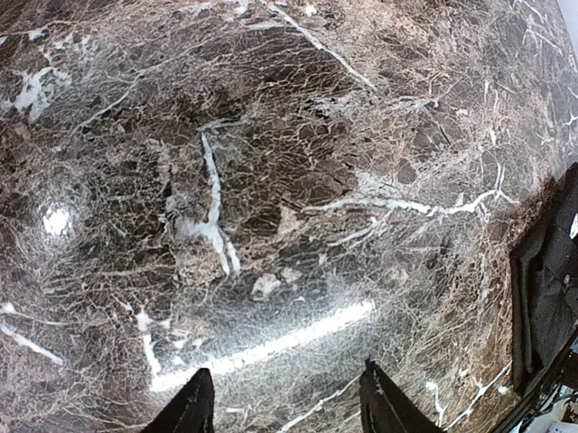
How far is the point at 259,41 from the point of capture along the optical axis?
0.147m

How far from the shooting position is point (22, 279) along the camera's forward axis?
117 millimetres

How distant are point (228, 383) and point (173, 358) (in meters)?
0.035

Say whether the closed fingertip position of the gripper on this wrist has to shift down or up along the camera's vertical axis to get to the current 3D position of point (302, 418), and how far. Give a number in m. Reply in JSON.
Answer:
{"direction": "down", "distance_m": 0.080}

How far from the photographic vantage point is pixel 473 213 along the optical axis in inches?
8.35

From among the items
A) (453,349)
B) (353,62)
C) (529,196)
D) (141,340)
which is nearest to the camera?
(141,340)

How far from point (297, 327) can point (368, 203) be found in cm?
8.3

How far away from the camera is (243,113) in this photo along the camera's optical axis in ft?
0.487

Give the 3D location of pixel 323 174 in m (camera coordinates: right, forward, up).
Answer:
(0.023, 0.166, 0.023)

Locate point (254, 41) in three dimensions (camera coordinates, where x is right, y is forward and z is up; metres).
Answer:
(-0.014, 0.146, 0.093)

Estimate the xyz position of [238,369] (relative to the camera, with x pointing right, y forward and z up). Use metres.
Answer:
(-0.024, 0.159, -0.085)

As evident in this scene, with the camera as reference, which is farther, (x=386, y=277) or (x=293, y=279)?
(x=386, y=277)

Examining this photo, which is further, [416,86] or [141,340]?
[416,86]

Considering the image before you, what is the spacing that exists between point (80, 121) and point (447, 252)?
0.800 ft

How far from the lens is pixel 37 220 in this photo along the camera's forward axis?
11.9cm

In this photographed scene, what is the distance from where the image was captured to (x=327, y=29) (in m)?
0.159

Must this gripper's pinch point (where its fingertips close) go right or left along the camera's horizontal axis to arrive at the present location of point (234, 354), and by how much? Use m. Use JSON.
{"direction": "left", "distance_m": 0.028}

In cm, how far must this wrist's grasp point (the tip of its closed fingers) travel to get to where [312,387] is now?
10.2

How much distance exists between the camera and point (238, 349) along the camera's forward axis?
0.520 feet

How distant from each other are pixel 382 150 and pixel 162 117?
0.125 meters

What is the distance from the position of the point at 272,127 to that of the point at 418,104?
0.106m

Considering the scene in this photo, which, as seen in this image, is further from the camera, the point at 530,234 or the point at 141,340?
the point at 530,234

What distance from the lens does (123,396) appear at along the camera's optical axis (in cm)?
13.8

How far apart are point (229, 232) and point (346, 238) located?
66 millimetres

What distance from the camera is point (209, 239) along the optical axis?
0.488 feet

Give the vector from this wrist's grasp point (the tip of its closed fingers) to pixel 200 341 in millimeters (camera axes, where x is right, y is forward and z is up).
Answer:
(-45, 59, -11)

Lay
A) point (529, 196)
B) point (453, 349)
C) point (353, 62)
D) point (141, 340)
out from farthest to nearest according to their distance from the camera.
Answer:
point (529, 196) → point (453, 349) → point (353, 62) → point (141, 340)
